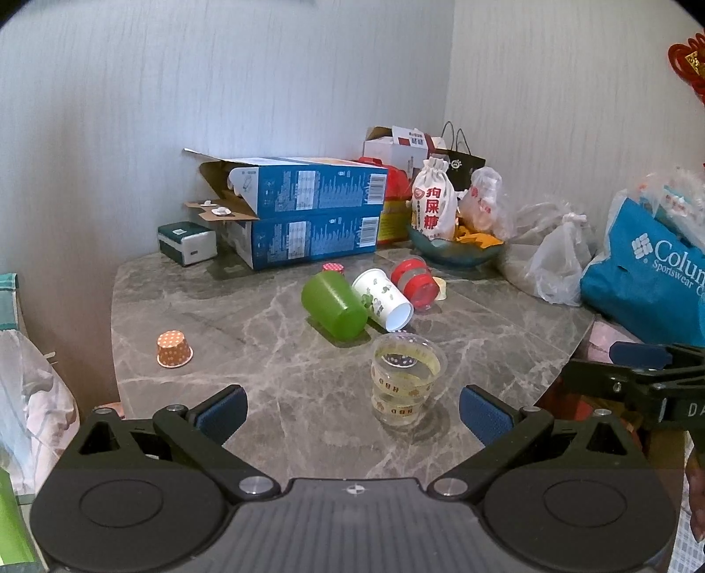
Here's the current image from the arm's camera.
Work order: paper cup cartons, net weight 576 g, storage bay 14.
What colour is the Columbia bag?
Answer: Blue with white lettering.
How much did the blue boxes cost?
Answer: I can't tell the price of the blue boxes from the photo.
How much is the distance from the grey marble table at (220, 309) to the white printed paper cup at (384, 300)? (Unit: centimeters) Round it.
Answer: 25 centimeters
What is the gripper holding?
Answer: The gripper appears to be open and holding nothing.
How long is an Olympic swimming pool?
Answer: 50 metres.
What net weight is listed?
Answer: The listed net weight is 576 g.
